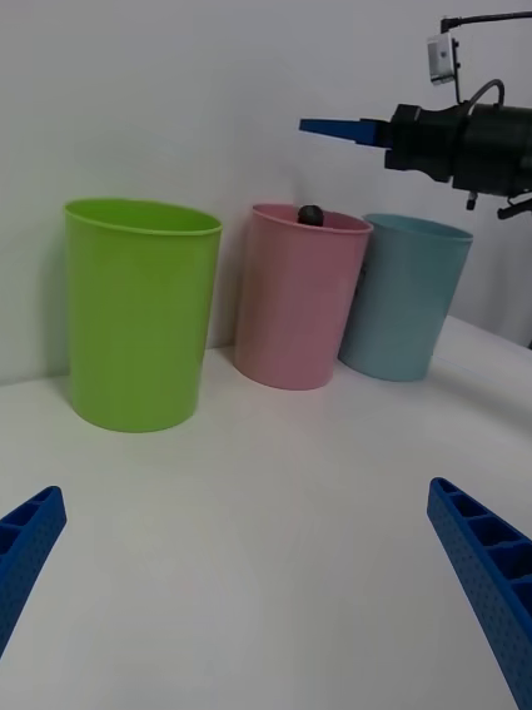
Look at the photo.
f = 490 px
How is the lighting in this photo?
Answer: Soft and slightly dim
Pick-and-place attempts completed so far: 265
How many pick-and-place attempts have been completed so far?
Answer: 265 attempts
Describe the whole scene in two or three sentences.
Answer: Three tapered containers, lime green, pink and muted blue, stand on a white surface in front of a pale wall, and a dark rounded object shows at the rim of the pink one. A black robot arm with a pointed blue tip reaches in from the upper right. Two blue gripper fingers with an open gap between them appear at the lower left and right.
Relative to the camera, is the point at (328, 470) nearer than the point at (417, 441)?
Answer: Yes.
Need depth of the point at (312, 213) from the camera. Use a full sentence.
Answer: The z-distance from the camera to the point at (312, 213) is 588 mm.
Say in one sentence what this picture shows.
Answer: Green, pink and blue bins stand in a row on a white surface, with blue gripper fingers at the bottom edges and part of a dark robot arm at the upper right.
